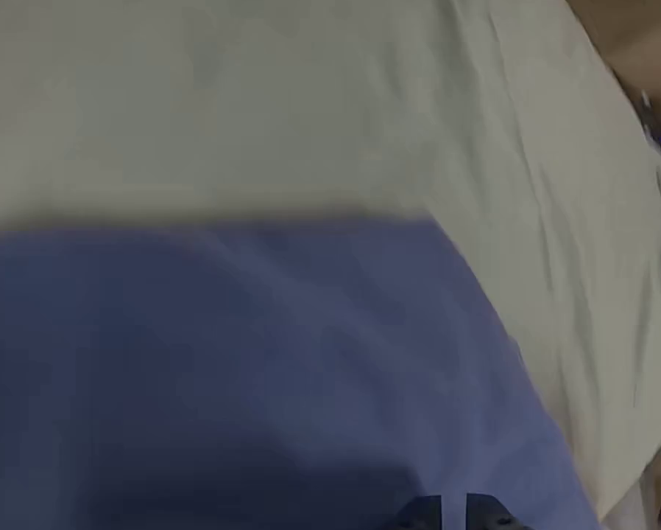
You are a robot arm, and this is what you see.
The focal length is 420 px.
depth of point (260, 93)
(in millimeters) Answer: 167 mm
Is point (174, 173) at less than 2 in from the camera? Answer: no
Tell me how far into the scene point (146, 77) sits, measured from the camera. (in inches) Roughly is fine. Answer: 6 in
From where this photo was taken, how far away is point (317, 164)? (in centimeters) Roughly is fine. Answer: 17 cm
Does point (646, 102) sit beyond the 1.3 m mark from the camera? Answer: no
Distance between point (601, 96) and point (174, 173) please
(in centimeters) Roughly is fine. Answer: 56 cm
